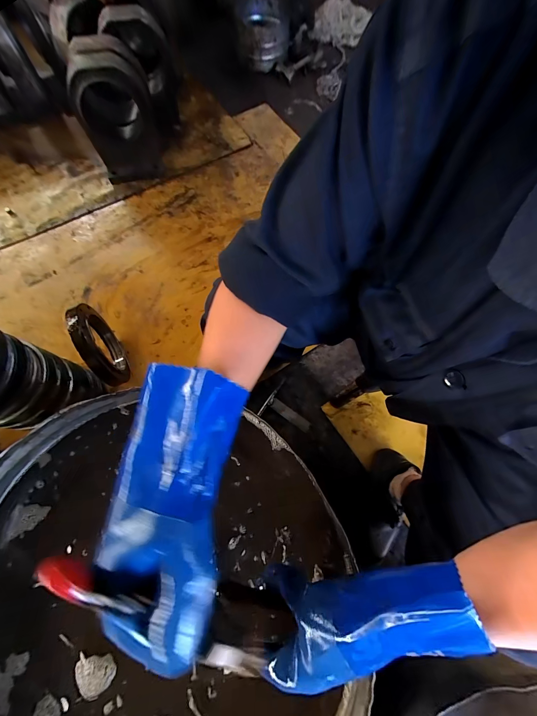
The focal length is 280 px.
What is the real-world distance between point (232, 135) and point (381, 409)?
140.1cm

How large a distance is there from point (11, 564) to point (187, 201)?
45.96 inches

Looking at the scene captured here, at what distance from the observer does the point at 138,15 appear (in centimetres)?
92.9

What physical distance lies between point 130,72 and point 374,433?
1.362 metres

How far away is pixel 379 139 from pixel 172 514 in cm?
29.2

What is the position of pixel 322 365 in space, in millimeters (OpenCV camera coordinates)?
(165, 23, 872)

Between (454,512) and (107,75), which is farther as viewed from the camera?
(107,75)

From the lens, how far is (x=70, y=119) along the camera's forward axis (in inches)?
44.24

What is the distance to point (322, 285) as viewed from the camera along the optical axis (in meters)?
0.270

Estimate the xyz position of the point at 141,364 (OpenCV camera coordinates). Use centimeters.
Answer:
(-38.8, 2.1, 86.6)

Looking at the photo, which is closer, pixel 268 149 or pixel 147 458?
pixel 147 458

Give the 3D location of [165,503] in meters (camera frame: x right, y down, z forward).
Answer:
(-0.079, 0.112, 0.217)

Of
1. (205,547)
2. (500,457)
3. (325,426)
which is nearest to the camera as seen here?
(205,547)

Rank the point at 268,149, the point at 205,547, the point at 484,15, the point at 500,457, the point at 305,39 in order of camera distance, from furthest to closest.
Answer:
the point at 305,39 > the point at 268,149 > the point at 500,457 > the point at 205,547 > the point at 484,15

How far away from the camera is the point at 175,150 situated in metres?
1.204

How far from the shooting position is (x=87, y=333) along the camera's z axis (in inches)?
25.65

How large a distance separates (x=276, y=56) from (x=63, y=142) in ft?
4.499

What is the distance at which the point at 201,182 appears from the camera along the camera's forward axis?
3.896 ft

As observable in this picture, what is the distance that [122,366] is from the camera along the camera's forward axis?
80.3cm

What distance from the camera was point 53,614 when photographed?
40.1 centimetres

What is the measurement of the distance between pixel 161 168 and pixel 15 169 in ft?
1.761

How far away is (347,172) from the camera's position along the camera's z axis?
195 millimetres

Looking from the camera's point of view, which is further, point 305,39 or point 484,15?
point 305,39
